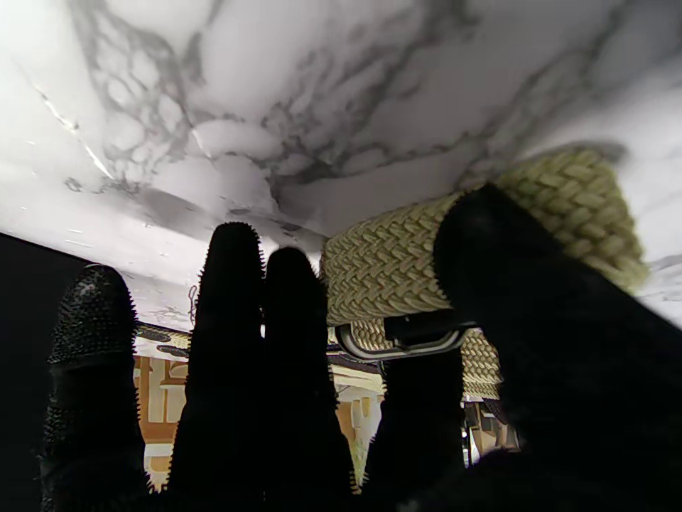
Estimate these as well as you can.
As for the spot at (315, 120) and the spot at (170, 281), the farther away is the spot at (170, 281).
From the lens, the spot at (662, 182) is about 10.9 cm away.
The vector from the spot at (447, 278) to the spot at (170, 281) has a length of 15.7 cm.
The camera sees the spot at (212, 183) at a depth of 10.9 cm.
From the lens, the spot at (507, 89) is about 8.0 cm away.
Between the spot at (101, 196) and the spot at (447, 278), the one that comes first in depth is the spot at (447, 278).
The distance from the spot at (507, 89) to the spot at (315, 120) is 3.9 cm.
